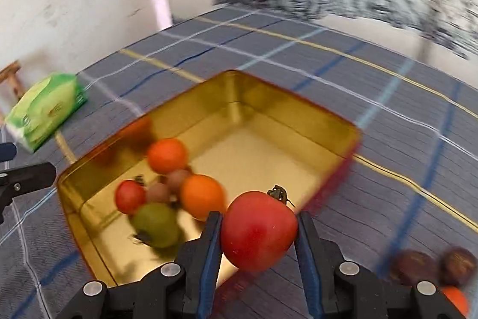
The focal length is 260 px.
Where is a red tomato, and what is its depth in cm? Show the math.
Location: (258, 227)
Endpoints: (227, 210), (284, 252)
Apparent size = √((284 − 227)² + (252 − 210)²) = 71 px
Real size ≈ 2.9 cm
Distance = focal length × real size / apparent size = 260 × 2.9 / 71 = 10.6 cm
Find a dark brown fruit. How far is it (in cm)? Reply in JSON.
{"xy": [458, 262], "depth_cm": 15.0}
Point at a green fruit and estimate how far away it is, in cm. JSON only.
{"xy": [156, 225], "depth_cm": 18.0}
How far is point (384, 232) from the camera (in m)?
0.20
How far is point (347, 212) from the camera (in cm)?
21.7
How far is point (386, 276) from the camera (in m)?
0.17
